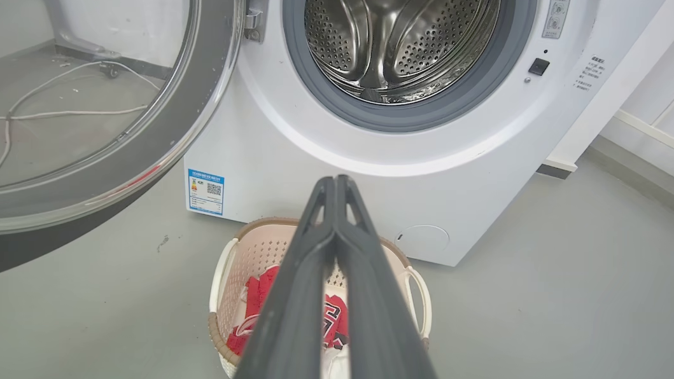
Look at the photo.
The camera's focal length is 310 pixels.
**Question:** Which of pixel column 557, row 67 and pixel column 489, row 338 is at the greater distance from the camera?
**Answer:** pixel column 489, row 338

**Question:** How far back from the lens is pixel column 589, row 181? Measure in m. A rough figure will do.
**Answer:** 1.29

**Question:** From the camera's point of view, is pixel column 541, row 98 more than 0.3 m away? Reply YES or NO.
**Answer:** YES.

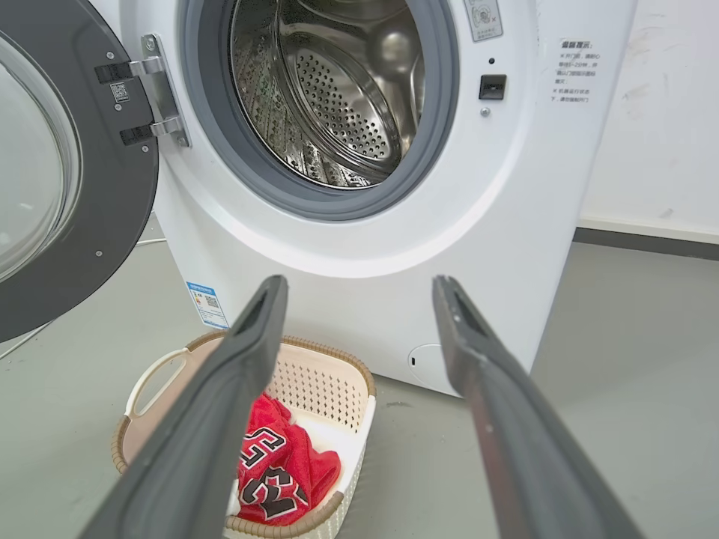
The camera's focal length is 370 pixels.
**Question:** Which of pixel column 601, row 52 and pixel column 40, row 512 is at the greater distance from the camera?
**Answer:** pixel column 40, row 512

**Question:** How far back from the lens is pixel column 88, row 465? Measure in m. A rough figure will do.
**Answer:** 0.57

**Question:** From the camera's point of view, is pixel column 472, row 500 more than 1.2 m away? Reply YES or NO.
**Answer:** NO.

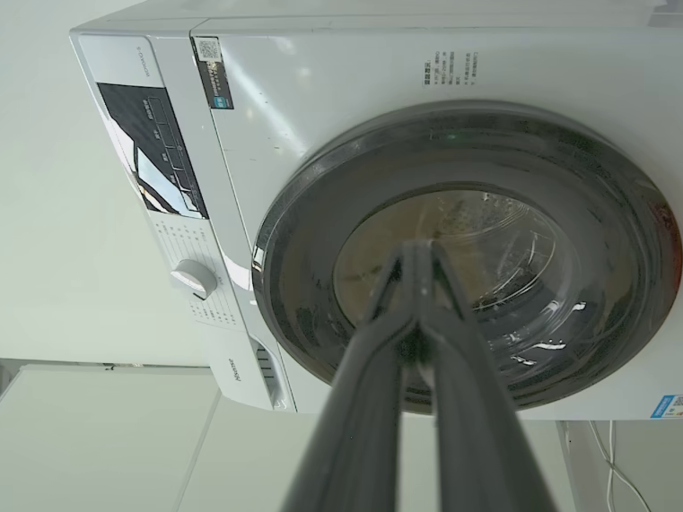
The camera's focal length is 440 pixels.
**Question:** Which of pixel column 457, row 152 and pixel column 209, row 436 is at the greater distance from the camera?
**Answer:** pixel column 209, row 436

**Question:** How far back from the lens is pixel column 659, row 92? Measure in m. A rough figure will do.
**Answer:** 0.35

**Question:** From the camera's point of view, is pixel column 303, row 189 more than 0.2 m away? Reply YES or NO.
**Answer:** YES.

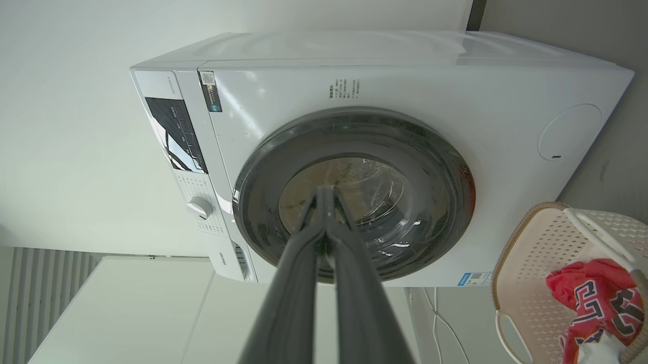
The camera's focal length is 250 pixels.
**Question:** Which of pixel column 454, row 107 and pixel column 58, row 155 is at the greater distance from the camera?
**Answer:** pixel column 58, row 155

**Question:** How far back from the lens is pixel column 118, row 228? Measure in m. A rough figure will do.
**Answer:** 1.40

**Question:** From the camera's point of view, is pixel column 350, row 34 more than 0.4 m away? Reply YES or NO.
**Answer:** YES.

